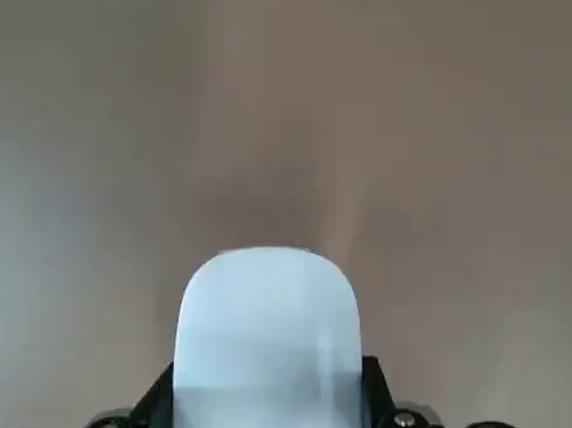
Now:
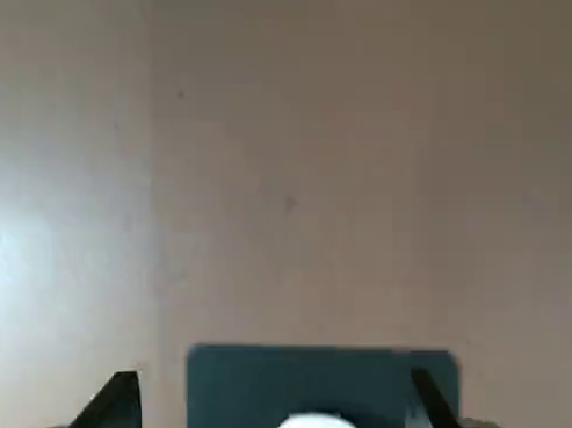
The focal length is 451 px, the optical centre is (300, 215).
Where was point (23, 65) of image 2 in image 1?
out of view
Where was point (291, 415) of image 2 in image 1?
out of view
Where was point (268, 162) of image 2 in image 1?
[57, 377]
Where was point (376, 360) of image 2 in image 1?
out of view
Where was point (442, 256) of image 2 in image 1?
out of view
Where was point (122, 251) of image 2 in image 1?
out of view
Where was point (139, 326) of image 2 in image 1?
out of view
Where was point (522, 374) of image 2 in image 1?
out of view
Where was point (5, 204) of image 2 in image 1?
out of view
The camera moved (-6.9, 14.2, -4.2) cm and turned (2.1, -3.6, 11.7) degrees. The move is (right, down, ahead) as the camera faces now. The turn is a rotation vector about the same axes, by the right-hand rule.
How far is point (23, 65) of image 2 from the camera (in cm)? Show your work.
Same point in image 1: out of view, so can't triangulate
Depth ≈ 28.6 cm
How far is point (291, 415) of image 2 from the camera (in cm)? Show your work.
Same point in image 1: out of view, so can't triangulate
Depth ≈ 27.3 cm
